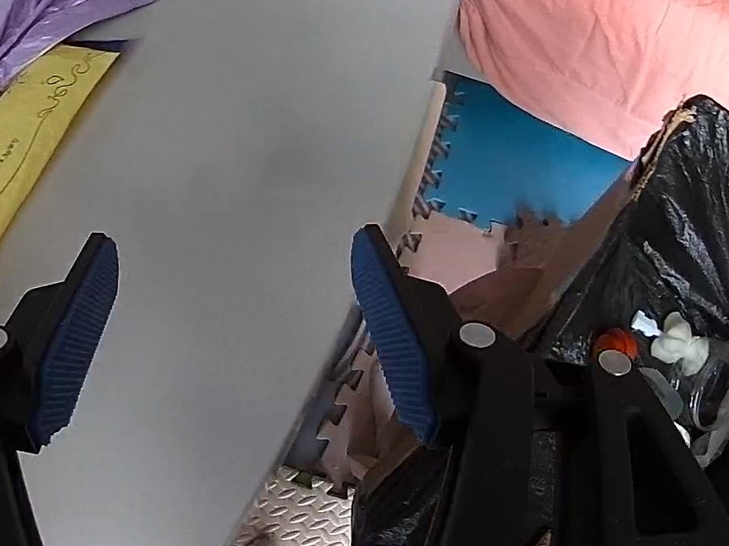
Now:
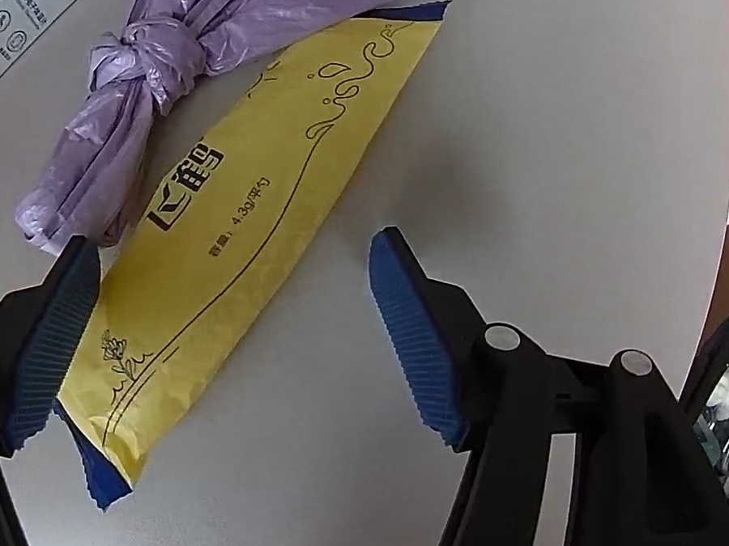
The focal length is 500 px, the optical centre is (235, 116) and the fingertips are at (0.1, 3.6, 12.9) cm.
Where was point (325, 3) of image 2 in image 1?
[53, 34]
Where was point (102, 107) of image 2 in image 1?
out of view
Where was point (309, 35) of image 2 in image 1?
[43, 54]
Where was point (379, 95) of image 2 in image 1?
[78, 94]
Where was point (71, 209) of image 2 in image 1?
out of view
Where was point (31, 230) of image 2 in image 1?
out of view
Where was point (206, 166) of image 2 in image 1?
out of view
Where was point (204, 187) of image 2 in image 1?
out of view
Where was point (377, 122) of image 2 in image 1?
[75, 110]
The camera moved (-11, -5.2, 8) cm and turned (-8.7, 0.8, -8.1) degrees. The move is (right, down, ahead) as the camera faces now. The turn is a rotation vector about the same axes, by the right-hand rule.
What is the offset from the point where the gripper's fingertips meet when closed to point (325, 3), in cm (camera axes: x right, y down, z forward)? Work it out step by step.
In image 1: (53, 34)
Lens distortion: small
Without the rotation = (53, 34) rotated by (8.7, -0.8, 8.1) degrees = (57, -74)
Parallax in x = 57 - 325 = -268 px
Pixels from centre = 57 - 235 = -178 px
Depth = (focal length · move right - pixels from centre · move ahead) / parallax = (500 · (-11) - (-178) · 8) / (-268) = (-5500 - (-1424)) / (-268) = -4076 / (-268) = 15.2 cm
Right of the camera = (x - centre x) · depth / focal length = (325 - 235) · 15.2 / 500 = 2.7 cm
Down from the camera = (y - centre y) · depth / focal length = (3 - 116) · 15.2 / 500 = -3.4 cm
From the fingertips = (right, down, depth) - fingertips = (2.7, -3.4, 15.2) - (0.1, 3.6, 12.9) = (2.6, -7.0, 2.3) cm
Would the fingertips close on that exact spot? no
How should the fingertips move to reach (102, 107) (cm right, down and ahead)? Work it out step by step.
In image 1: out of view, so can't triangulate
Estimated depth ≈ 13.3 cm
Right of the camera = (x - centre x) · depth / focal length = (102 - 235) · 13.3 / 500 = -3.5 cm
Down from the camera = (y - centre y) · depth / focal length = (107 - 116) · 13.3 / 500 = -0.2 cm
From the fingertips = (right, down, depth) - fingertips = (-3.5, -0.2, 13.3) - (0.1, 3.6, 12.9) = (-3.6, -3.8, 0.4) cm
Would the fingertips close on that exact spot? no
